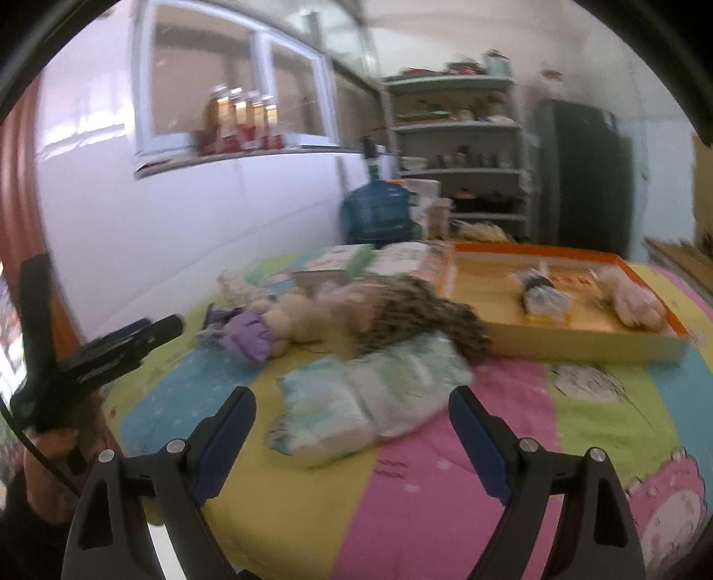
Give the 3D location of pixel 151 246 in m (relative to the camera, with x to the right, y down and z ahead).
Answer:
(-0.344, -0.111, 0.363)

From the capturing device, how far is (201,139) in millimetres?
490

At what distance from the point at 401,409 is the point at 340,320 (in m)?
0.10

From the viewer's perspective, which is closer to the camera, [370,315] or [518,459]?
[518,459]

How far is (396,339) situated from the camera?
0.19 metres

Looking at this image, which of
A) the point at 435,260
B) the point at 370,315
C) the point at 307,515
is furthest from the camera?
the point at 435,260

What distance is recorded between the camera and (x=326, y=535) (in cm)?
11.3

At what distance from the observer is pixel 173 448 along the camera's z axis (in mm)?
63

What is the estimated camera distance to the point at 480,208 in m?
1.80

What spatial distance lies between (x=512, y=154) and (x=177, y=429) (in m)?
2.48

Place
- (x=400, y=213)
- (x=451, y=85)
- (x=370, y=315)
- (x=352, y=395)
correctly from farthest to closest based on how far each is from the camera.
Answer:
(x=451, y=85)
(x=400, y=213)
(x=370, y=315)
(x=352, y=395)

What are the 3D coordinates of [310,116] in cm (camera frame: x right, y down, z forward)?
(-19.3, -88.4, 99.9)

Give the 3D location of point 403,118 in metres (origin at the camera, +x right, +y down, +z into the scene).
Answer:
(0.375, -1.433, 1.632)

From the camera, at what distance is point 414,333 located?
7.52 inches

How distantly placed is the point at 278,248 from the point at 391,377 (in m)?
0.62

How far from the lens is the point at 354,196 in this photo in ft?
3.43

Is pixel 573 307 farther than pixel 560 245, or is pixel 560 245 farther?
pixel 560 245

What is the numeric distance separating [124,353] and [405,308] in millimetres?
191

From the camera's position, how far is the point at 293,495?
5.46 inches

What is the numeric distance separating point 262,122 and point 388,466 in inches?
30.61

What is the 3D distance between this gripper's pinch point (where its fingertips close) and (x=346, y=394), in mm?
48

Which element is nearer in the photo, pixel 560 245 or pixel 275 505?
pixel 275 505

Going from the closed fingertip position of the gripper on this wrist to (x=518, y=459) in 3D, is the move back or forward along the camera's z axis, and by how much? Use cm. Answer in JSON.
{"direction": "back", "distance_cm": 6.8}

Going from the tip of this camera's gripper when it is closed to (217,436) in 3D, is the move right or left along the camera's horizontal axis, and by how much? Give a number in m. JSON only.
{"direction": "left", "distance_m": 0.045}

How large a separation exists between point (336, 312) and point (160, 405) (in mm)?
210

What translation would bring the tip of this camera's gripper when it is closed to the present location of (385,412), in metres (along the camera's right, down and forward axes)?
(0.019, 0.027, 0.034)

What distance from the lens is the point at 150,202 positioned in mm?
346
